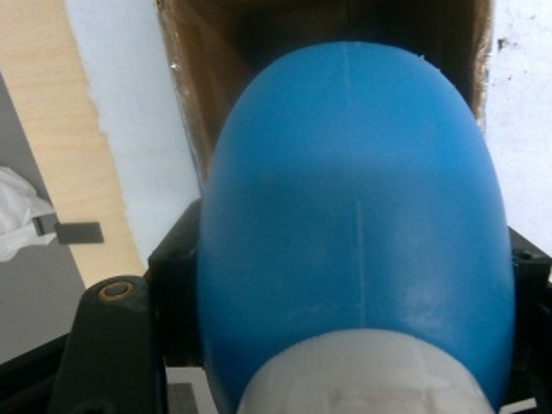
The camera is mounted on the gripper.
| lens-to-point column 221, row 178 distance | 76 millimeters. |
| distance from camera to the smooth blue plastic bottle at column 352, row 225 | 64 millimeters. |
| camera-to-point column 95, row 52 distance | 285 millimeters. |
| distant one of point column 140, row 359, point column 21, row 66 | Point column 21, row 66. |
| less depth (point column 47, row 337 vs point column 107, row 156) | Point column 107, row 156. |
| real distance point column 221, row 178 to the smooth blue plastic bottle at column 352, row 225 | 29 millimeters. |
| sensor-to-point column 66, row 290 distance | 1188 millimeters. |
